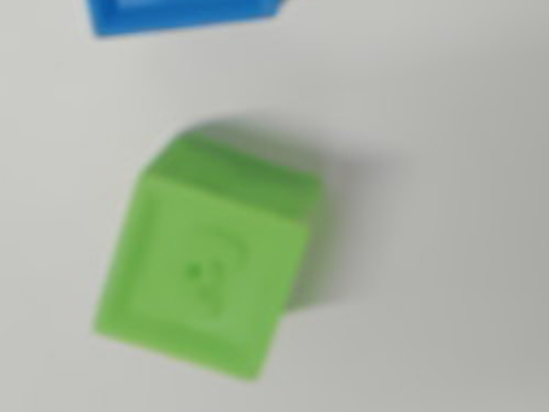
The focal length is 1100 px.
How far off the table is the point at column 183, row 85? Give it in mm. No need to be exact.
Around 0mm.
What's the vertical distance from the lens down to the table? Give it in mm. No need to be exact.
Around 375mm.
